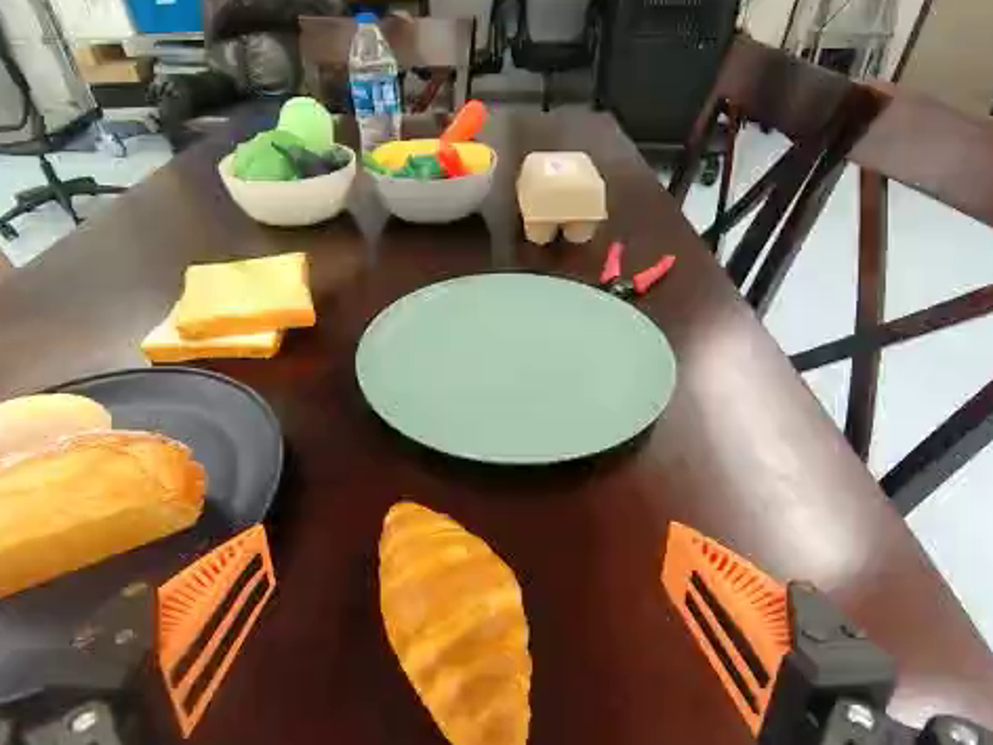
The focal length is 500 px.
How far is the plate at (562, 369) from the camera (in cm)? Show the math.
True size ≈ 25.4 cm
Edges: (356, 369), (674, 369)
Size in the image = 674 - 356 = 318 px
Distance = focal length * true size / size in the image = 500 * 25.4 / 318 = 39.9 cm
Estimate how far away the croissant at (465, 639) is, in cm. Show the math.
True size ≈ 6.5 cm
Edges: (388, 639), (529, 639)
Size in the image = 529 - 388 = 141 px
Distance = focal length * true size / size in the image = 500 * 6.5 / 141 = 23.0 cm
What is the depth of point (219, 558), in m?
0.154
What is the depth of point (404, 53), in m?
0.993
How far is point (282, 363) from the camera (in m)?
0.441
